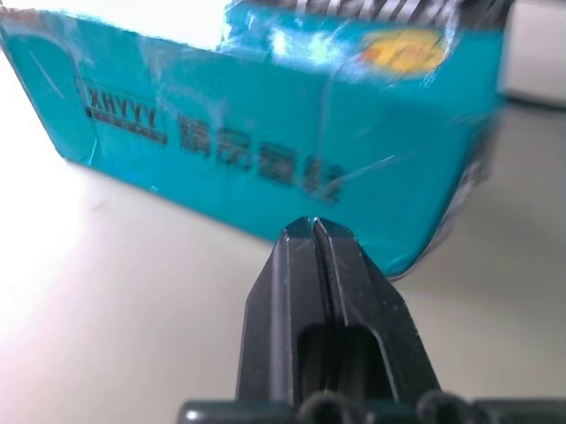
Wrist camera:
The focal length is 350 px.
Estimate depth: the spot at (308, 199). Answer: 137 mm
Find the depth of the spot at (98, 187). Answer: 192 mm
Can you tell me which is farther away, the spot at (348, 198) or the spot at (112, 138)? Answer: The spot at (112, 138)
